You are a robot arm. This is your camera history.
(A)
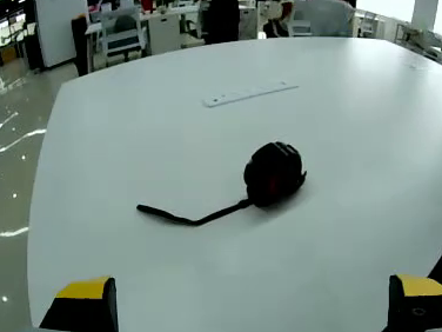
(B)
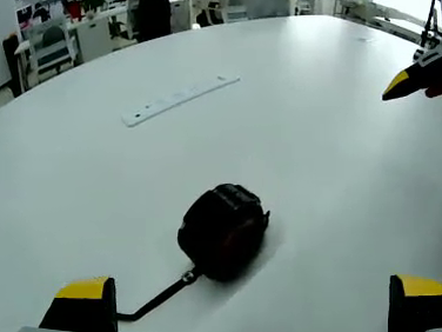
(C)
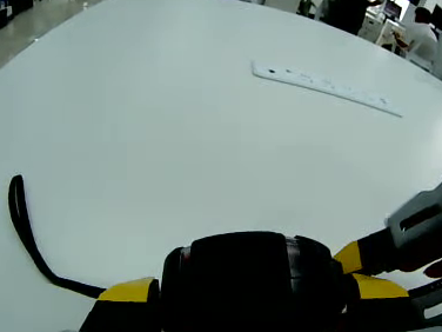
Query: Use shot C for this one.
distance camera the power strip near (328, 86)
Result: 375 mm.
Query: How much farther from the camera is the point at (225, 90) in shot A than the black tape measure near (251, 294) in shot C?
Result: 601 mm.
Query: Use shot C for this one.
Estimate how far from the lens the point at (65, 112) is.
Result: 236 mm.
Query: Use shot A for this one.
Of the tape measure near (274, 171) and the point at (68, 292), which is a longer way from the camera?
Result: The tape measure near (274, 171).
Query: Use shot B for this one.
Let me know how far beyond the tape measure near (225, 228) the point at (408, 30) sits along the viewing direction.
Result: 1842 mm.
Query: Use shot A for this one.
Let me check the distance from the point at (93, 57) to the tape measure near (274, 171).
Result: 3705 mm.
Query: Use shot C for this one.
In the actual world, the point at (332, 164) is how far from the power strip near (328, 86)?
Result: 192 mm.
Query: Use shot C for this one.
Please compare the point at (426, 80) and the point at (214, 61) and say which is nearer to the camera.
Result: The point at (214, 61).
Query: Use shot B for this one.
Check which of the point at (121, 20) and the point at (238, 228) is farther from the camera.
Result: The point at (121, 20).
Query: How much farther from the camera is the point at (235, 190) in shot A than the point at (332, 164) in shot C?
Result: 143 mm.
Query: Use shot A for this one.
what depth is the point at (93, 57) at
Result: 3056 mm.
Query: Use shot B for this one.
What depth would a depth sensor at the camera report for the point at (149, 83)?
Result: 591 mm.
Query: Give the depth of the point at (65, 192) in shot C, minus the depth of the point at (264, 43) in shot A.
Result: -928 mm.
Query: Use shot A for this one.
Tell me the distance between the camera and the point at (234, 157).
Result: 452 mm.
